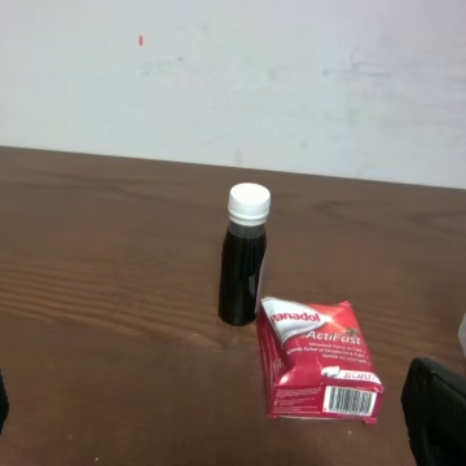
Suppose you drive the end effector forward by 42 centimetres. Would you still come up short of the white cap at column 250, row 196?
(A) Yes
(B) No
(B)
Need to know: does aligning with the white cap at column 250, row 196 require a leftward move of the jaws?
(A) No
(B) Yes
(A)
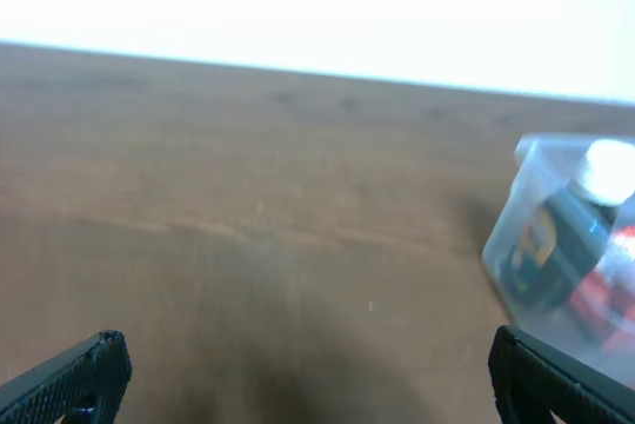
Suppose you drive the end effector forward by 20 centimetres. Would you still come up short of the bottle at column 554, row 254?
(A) Yes
(B) No
(B)
Need to know: does aligning with the bottle at column 554, row 254 require a leftward move of the jaws?
(A) Yes
(B) No
(B)
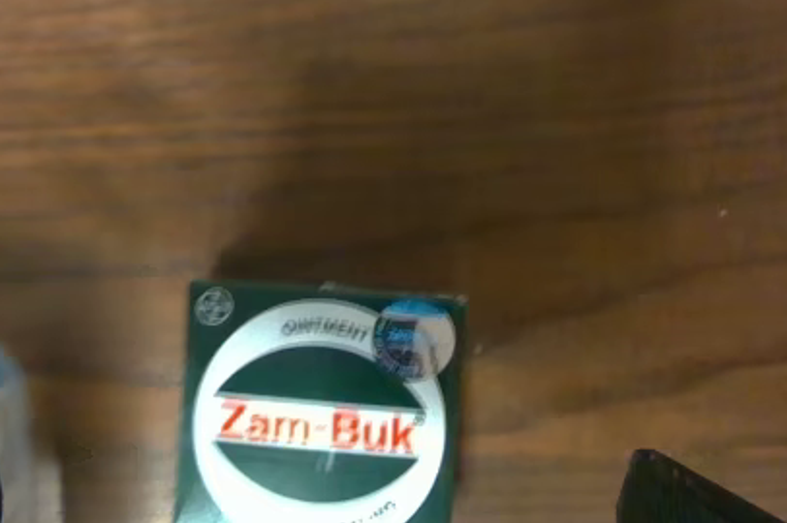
Suppose you drive the end effector forward by 2.2 centimetres. Would you still come up short of the small green box at column 320, row 407?
(A) Yes
(B) No
(A)
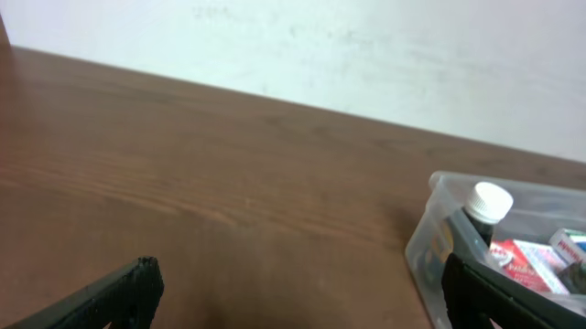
Suppose you drive the end effector forward by 25 centimetres. Would you still come up short of the round white cap at column 489, row 204?
(A) Yes
(B) No
(B)
